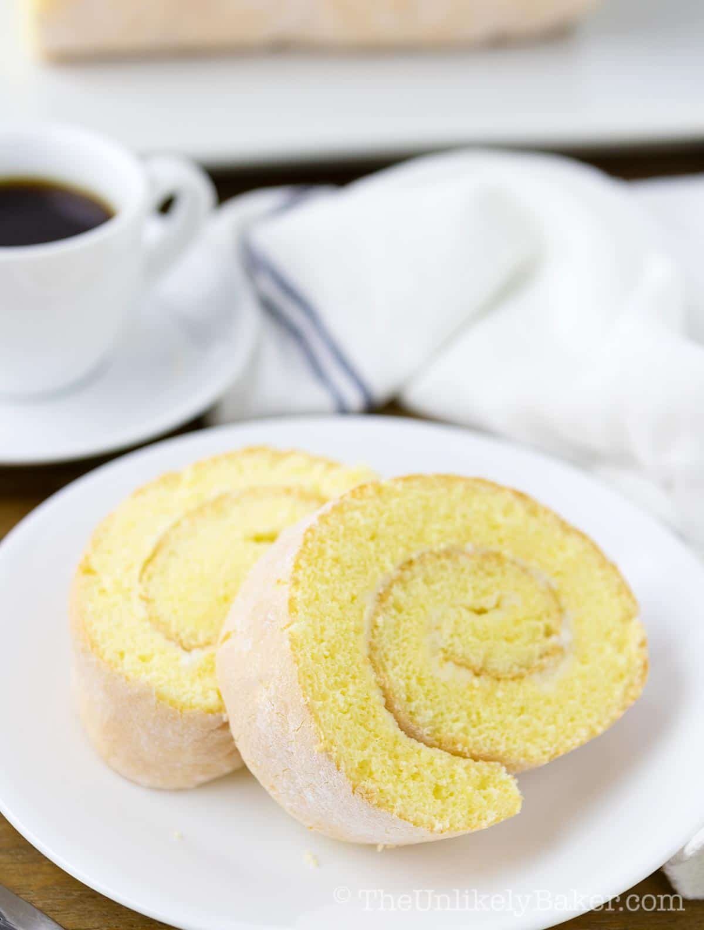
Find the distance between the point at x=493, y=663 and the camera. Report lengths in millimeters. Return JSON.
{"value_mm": 411}

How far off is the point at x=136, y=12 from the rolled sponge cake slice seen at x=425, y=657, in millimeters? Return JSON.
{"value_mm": 349}

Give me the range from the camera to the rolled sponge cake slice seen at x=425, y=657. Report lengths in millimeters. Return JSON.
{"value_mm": 404}

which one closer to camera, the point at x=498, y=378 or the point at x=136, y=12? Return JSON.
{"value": "point at x=498, y=378"}

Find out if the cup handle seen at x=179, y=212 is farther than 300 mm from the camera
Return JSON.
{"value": true}

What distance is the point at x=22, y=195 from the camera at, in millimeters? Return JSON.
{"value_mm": 532}

